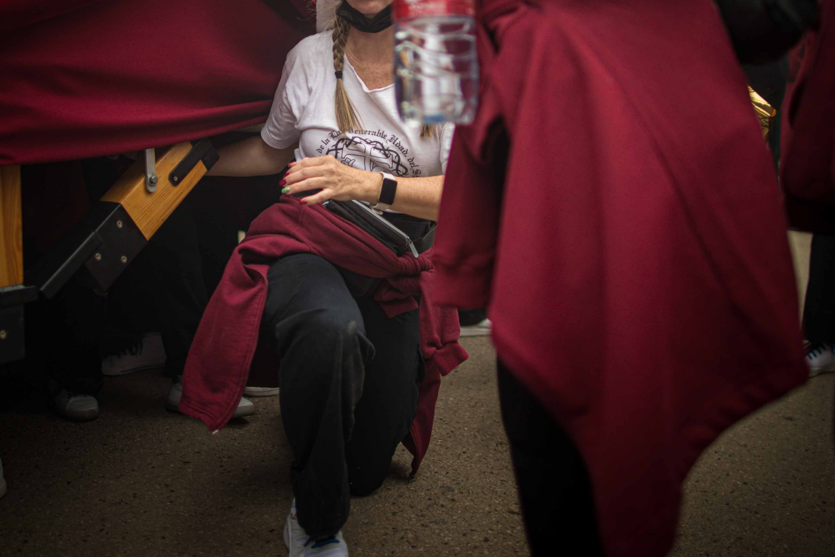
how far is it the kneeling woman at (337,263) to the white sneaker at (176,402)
60.5 centimetres.
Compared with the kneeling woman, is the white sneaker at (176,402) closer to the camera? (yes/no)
No.
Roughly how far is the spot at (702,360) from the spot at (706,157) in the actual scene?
18.5 centimetres.
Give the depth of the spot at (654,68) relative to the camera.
85.1 centimetres.
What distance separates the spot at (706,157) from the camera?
83.6 centimetres.
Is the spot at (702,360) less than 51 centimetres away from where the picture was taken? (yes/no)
No.
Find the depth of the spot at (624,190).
81.8 centimetres.
